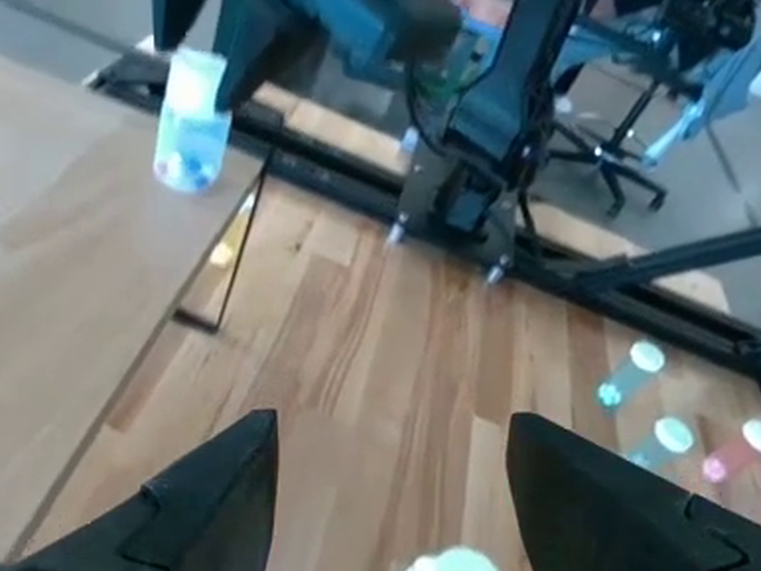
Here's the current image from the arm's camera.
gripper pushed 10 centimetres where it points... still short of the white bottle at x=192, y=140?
Yep.
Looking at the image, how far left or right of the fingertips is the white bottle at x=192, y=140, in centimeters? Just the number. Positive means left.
9
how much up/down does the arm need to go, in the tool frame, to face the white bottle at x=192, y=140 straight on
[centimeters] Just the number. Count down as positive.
-4
